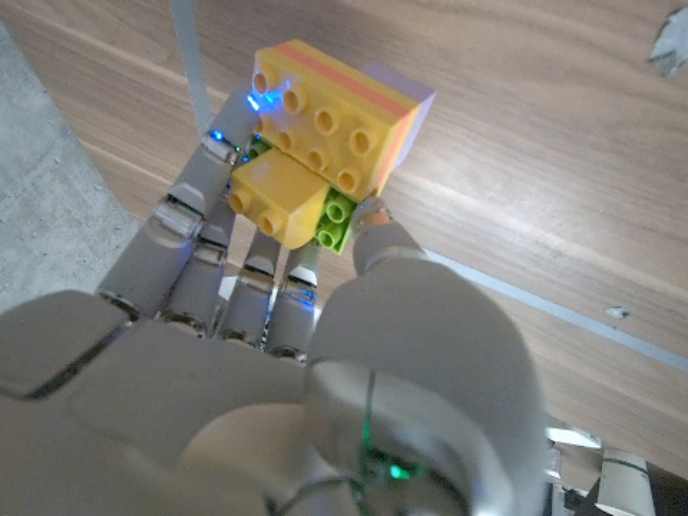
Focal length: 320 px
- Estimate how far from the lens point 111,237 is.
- Close to 54.3 centimetres.
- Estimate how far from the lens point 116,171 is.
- Close to 43.0 centimetres.
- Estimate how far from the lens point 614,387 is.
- Close to 44.9 centimetres.
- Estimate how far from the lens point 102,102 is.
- Close to 31.8 centimetres.
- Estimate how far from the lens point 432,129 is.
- Close to 23.7 centimetres.
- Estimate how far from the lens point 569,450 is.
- Close to 90.3 centimetres.
